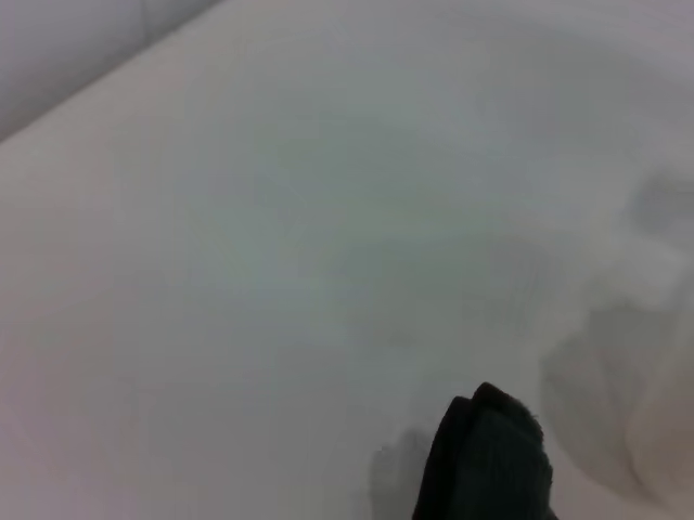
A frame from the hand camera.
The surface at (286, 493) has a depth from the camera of 234 mm.
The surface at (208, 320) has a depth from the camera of 279 mm.
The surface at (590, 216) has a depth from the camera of 341 mm.
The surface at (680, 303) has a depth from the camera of 307 mm.
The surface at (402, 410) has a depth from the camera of 259 mm.
